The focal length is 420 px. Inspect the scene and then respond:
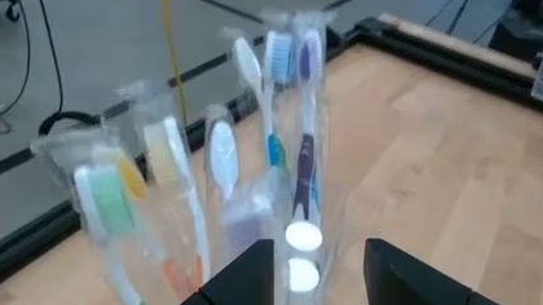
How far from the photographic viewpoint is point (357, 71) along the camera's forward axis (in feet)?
2.093

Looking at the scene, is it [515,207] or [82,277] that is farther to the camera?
[515,207]

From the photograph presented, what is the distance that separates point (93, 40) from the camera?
2.452 meters

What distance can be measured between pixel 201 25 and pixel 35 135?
4.578 ft

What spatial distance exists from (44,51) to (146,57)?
530mm

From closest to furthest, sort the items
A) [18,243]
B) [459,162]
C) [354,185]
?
1. [18,243]
2. [354,185]
3. [459,162]

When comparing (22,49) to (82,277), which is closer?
(82,277)

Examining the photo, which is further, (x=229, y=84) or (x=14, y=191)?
(x=229, y=84)

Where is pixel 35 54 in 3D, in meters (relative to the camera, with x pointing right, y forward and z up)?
(-1.237, 2.239, 0.509)

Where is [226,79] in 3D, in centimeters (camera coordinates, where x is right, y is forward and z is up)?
(-24.2, 231.6, 39.4)

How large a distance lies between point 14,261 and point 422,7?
3796 millimetres

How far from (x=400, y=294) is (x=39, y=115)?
206.0 centimetres

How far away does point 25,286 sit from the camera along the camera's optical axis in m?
0.299

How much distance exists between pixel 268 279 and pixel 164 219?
0.126 m

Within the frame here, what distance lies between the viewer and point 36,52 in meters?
2.265

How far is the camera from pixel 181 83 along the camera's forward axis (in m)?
2.213

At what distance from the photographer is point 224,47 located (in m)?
2.586

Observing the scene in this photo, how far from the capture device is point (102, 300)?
0.978ft

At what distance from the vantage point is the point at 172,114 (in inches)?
7.61

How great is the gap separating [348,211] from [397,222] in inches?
1.90

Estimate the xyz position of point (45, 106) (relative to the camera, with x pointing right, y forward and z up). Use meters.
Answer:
(-1.015, 1.907, 0.204)

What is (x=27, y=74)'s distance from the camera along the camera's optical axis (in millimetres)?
2087

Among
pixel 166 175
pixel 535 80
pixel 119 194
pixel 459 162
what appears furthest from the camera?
pixel 535 80
